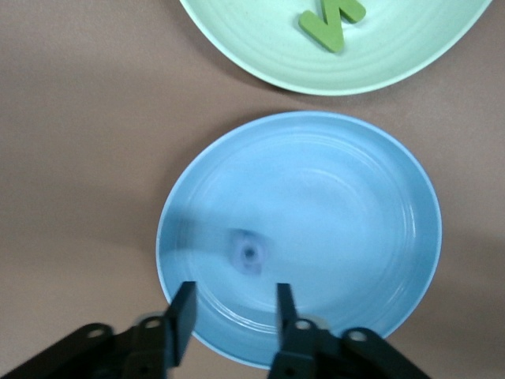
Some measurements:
the blue plate at (355, 236) distance from fingertips (centimetres) = 11
